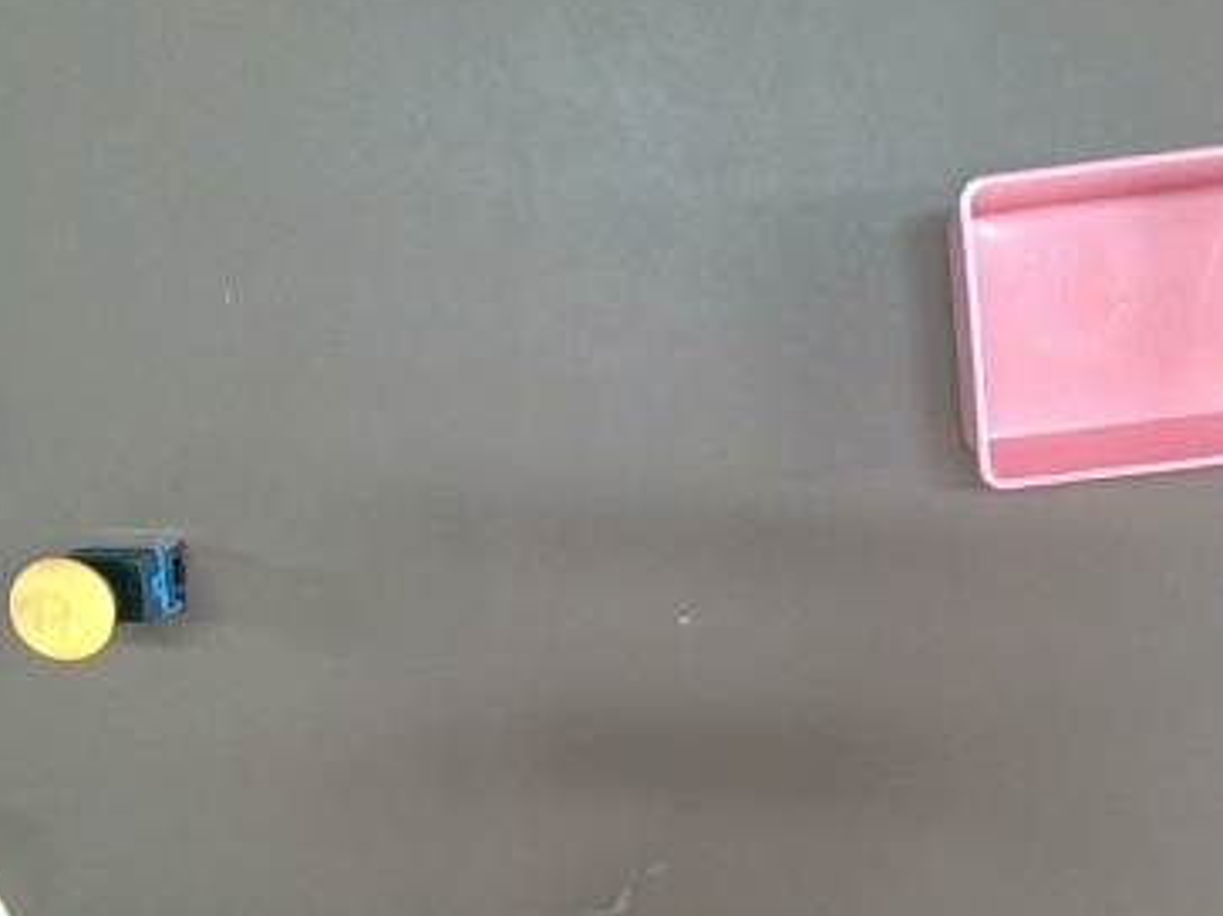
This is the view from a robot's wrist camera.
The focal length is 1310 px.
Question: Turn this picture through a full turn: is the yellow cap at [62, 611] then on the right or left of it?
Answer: Left.

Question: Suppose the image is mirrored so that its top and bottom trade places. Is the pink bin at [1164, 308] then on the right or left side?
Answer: Right.

